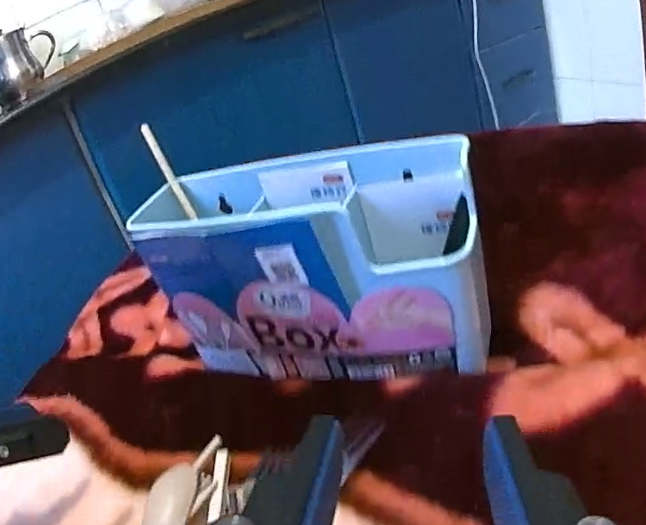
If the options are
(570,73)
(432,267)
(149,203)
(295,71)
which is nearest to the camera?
(432,267)

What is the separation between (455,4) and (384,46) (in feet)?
0.81

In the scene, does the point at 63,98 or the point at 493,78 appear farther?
the point at 493,78

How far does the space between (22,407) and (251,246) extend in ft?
0.52

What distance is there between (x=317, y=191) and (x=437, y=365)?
0.12 meters

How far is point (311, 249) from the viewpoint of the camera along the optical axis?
9.37 inches

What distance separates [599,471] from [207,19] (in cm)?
77.5

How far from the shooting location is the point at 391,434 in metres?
0.25

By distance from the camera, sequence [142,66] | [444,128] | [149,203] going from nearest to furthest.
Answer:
[149,203]
[142,66]
[444,128]

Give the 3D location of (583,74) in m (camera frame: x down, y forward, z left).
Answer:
(-0.557, 1.317, -0.726)

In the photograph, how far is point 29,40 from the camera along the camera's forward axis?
36.39 inches

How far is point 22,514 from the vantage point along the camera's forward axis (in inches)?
10.92

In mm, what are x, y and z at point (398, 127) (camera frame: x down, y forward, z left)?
(-278, 1050, -148)

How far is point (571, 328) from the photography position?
0.925 ft

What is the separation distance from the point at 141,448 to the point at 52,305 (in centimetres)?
50.1

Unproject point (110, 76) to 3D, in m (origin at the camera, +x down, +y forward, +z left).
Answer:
(-0.262, 0.673, 0.307)

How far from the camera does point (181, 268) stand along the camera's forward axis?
28.0cm

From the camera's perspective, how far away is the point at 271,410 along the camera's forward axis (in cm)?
28.9

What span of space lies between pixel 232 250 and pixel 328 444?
160 millimetres

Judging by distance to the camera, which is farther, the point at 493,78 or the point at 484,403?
the point at 493,78

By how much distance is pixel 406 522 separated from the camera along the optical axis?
0.20 meters

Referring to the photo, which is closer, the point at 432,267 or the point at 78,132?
the point at 432,267

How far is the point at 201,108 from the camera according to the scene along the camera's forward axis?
0.78 metres
